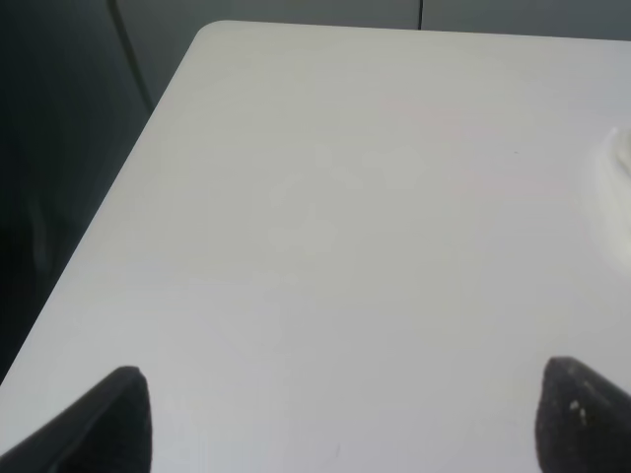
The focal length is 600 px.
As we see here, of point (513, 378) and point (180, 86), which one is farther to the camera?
point (180, 86)

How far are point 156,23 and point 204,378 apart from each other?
53.8cm

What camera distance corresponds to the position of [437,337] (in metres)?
0.375

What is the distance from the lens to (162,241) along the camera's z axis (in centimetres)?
43.5

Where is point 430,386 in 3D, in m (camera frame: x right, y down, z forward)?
(0.067, 0.090, 0.351)

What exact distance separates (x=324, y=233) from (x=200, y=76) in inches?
9.24

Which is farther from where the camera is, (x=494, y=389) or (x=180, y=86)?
(x=180, y=86)

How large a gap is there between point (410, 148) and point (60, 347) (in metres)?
0.304

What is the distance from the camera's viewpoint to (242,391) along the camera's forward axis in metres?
0.353

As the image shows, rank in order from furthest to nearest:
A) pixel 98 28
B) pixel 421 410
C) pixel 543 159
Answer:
pixel 98 28, pixel 543 159, pixel 421 410

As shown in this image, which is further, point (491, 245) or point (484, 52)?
point (484, 52)

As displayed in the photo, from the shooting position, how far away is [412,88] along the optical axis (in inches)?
21.90

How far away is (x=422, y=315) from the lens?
0.386 metres

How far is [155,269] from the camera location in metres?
0.418

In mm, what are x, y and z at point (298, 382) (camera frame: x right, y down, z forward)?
(-10, 89, 355)

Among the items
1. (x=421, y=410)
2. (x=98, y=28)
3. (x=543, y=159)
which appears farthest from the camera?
(x=98, y=28)

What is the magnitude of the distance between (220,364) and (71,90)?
2.143ft

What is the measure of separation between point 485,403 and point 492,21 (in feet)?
1.483

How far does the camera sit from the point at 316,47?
0.603 meters

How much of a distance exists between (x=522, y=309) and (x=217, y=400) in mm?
199

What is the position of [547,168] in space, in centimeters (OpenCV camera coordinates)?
(18.6, -5.2, 48.3)

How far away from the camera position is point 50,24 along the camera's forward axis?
777 mm

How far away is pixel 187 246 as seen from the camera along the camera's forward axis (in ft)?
1.413
